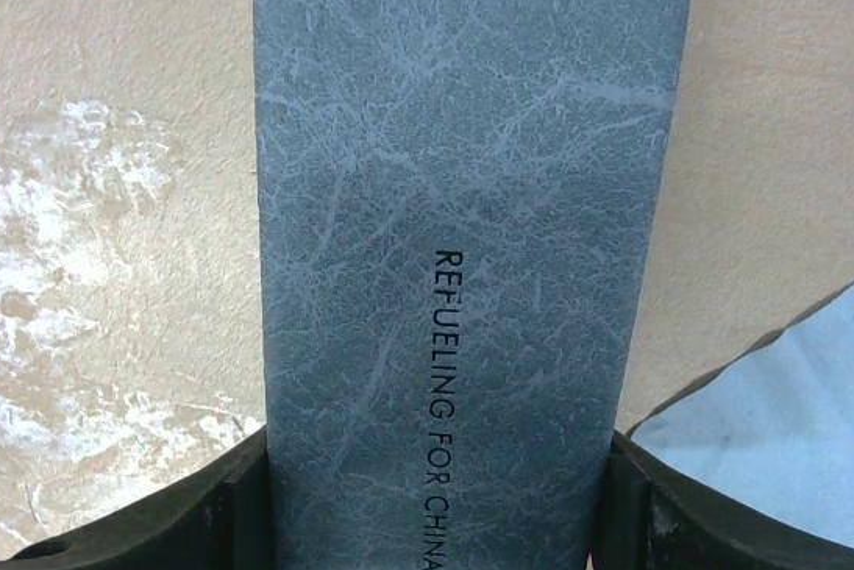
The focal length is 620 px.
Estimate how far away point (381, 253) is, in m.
0.102
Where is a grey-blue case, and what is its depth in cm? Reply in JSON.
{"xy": [464, 138], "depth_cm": 9.5}
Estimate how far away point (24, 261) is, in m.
0.140
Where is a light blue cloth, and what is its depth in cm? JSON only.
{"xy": [811, 431], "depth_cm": 15.0}
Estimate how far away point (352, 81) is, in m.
0.092
